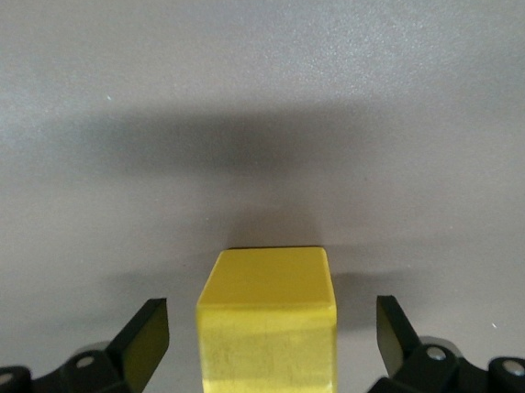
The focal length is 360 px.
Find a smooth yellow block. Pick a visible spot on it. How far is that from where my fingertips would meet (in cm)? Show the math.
Where the fingertips would meet: at (272, 303), depth ≈ 16.4 cm
Smooth yellow block: at (266, 310), depth ≈ 12.1 cm
Ahead = object depth − fingertip depth = 12.1 − 16.4 = -4.3 cm
Right of the fingertips ≈ 0.1 cm
Down from the fingertips ≈ -1.3 cm
Distance = √(ahead² + right² + down²) = √((-4.3)² + 0.1² + (-1.3)²) = 4.5 cm
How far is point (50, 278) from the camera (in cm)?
17.0
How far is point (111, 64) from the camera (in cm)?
14.9
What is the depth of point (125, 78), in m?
0.15
